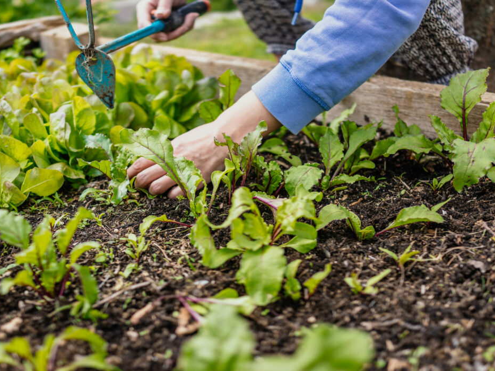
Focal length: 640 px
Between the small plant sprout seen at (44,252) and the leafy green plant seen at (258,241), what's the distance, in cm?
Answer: 22.5 cm
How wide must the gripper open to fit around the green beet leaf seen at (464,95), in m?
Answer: 0.052 m
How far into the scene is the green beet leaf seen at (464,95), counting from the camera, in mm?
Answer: 869 mm
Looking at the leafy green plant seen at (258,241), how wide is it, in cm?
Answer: 13.0 cm
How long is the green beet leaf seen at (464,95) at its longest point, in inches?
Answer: 3.7 in
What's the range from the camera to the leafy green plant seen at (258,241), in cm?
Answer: 68.6 cm
